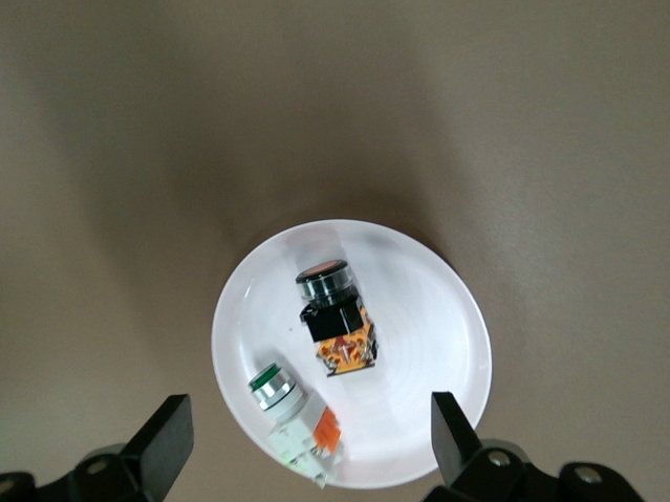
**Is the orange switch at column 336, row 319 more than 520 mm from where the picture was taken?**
No.

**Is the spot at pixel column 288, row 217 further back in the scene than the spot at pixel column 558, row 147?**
Yes.

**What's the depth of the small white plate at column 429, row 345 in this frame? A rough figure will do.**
263 mm.

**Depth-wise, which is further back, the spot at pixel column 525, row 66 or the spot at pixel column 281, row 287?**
The spot at pixel column 281, row 287.

